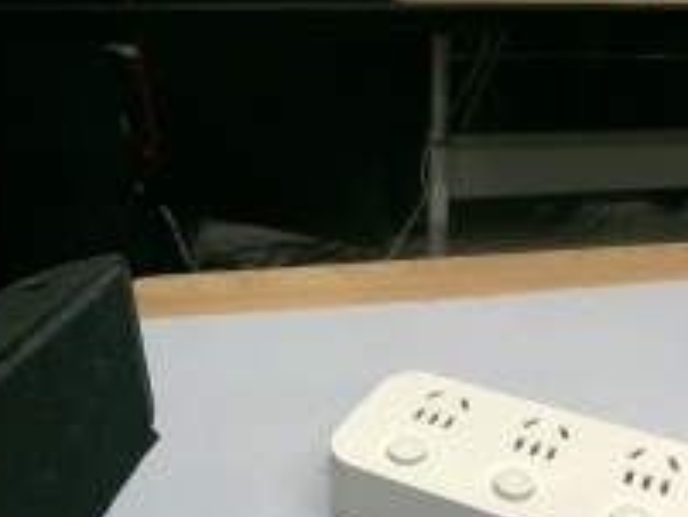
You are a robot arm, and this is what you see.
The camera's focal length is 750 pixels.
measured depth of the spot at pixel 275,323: 0.44 m
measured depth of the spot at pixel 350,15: 1.11 m
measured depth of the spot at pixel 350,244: 2.20 m
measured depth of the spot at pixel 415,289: 0.50 m
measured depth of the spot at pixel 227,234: 2.39 m
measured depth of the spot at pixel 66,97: 1.37 m
